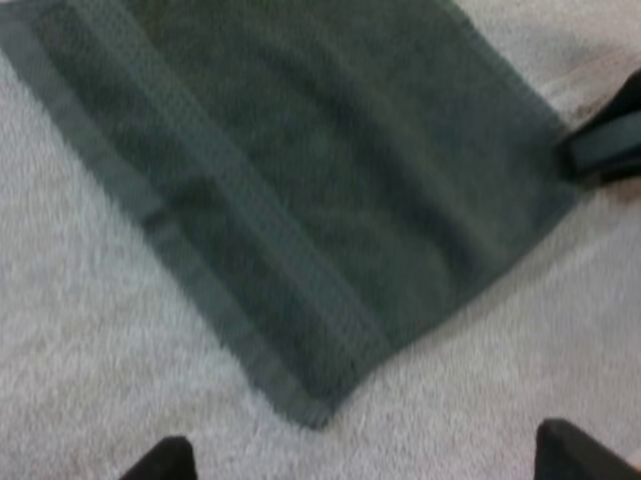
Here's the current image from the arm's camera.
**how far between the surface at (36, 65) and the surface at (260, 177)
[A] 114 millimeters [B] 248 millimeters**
A

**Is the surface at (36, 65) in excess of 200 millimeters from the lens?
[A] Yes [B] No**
A

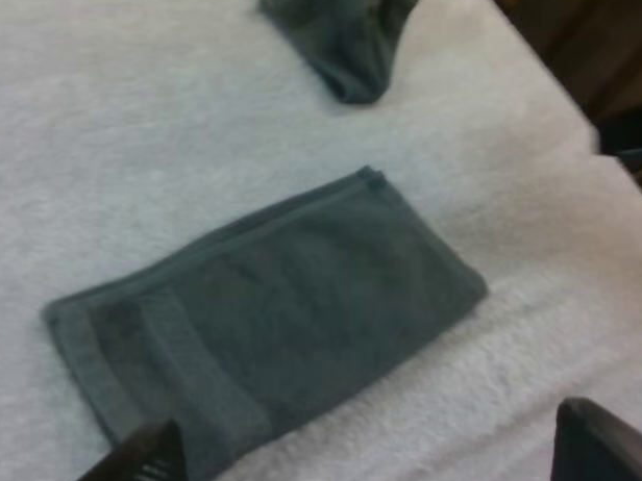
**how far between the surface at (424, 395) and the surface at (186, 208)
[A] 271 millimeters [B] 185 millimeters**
B

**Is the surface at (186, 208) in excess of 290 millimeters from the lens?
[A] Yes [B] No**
A

